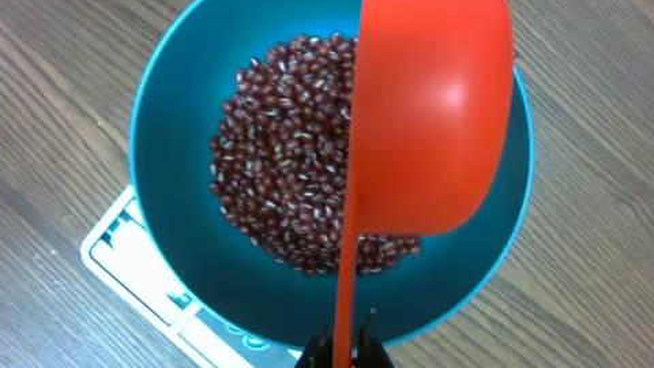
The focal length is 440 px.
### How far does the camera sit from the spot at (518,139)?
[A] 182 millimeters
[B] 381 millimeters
A

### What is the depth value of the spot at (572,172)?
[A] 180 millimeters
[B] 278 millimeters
B

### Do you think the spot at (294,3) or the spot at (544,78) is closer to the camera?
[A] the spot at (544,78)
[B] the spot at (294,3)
B

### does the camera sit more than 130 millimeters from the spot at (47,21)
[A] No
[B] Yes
B

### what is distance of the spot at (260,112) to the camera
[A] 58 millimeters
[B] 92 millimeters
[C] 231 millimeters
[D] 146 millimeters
C

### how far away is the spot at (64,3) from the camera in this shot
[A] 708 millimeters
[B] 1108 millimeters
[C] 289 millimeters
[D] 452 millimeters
C

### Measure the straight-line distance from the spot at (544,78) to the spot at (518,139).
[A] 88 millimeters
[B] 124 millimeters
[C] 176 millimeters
B

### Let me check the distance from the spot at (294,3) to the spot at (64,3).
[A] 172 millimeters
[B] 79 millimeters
A

